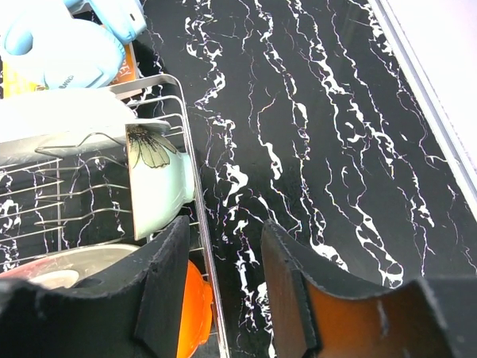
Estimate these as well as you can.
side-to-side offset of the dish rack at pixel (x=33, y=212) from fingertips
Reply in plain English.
Measured left/right from the fingertips, the dish rack sits 25.7 cm left.

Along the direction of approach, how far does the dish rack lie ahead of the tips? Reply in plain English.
Ignoring sideways offset, the dish rack is ahead of the fingertips along the gripper's axis by 16.1 cm.

